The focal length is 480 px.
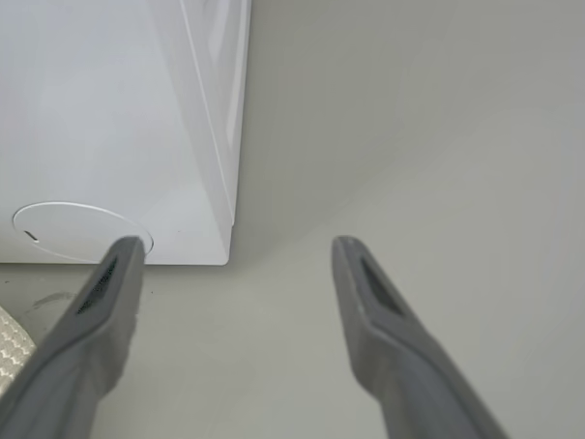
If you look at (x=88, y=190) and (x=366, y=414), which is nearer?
(x=88, y=190)

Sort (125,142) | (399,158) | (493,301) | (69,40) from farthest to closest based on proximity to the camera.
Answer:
(399,158)
(493,301)
(125,142)
(69,40)

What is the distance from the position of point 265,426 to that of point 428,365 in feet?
1.107

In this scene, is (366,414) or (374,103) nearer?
(366,414)

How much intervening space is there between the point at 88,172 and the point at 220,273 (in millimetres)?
188

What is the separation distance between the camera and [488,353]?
0.414 metres

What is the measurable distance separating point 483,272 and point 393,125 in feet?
0.622

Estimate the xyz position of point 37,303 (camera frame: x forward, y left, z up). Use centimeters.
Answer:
(43.7, 24.9, -8.1)

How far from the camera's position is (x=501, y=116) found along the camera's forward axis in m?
0.548

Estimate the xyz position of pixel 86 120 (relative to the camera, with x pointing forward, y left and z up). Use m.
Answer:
(0.258, 0.116, 0.056)

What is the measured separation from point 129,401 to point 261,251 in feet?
0.597

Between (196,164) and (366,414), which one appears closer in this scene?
(196,164)

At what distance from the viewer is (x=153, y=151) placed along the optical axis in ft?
0.928

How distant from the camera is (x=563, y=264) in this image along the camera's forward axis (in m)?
0.455

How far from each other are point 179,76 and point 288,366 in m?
0.263

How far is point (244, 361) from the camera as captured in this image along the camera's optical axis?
16.26 inches

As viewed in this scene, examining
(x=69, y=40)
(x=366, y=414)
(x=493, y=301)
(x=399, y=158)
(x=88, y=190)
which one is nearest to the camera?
(x=69, y=40)

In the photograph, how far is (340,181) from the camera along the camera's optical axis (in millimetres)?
511

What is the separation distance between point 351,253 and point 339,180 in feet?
1.342

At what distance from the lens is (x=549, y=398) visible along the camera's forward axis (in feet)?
1.293

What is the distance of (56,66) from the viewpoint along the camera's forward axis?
224 millimetres

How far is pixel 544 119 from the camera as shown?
1.783 ft

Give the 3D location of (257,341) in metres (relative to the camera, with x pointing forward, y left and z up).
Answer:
(0.422, 0.032, -0.108)
